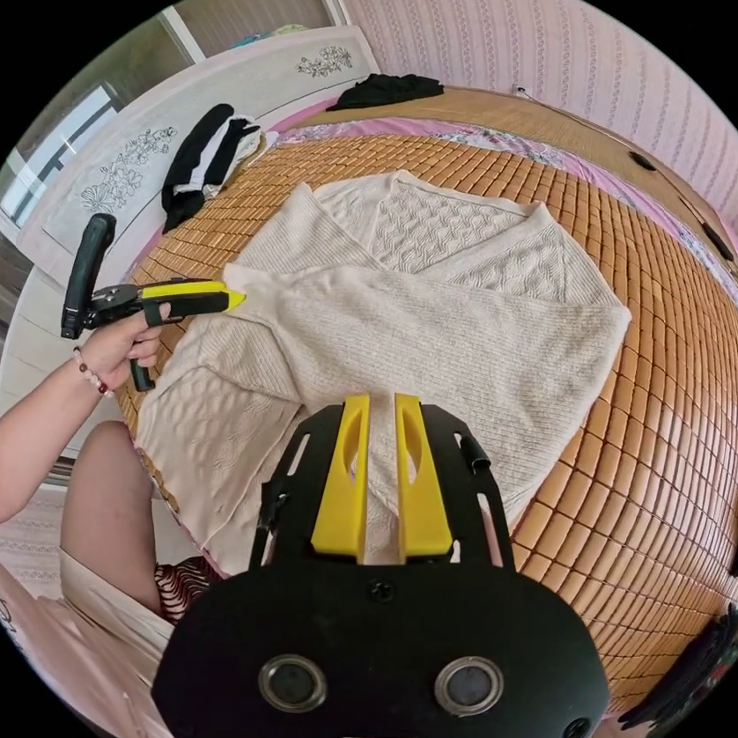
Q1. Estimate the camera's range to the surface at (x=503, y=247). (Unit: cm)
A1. 28 centimetres or so.

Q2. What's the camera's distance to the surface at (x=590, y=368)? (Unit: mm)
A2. Roughly 199 millimetres.

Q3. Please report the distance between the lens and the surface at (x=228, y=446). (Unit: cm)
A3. The depth is 25 centimetres.

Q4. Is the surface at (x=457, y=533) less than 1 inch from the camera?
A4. No.

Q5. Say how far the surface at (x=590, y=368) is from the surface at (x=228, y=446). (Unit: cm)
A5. Roughly 41 centimetres in a straight line.

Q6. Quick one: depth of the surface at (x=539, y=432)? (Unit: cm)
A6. Approximately 19 centimetres.

